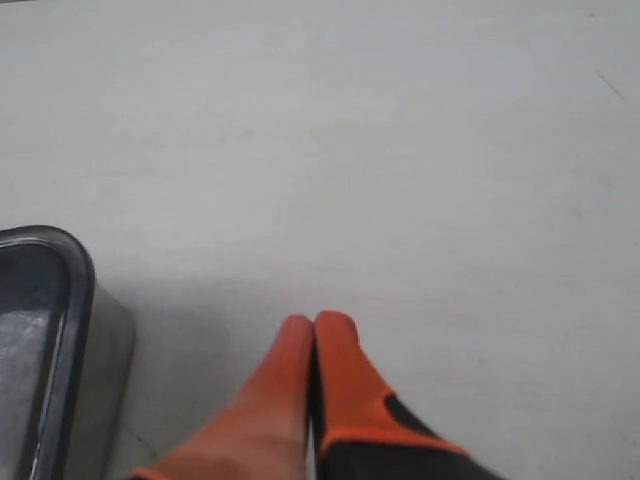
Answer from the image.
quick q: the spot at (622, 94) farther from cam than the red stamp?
I can't tell, because I don't see any red stamp.
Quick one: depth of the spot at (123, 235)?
31.7 cm
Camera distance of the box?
22.8 cm
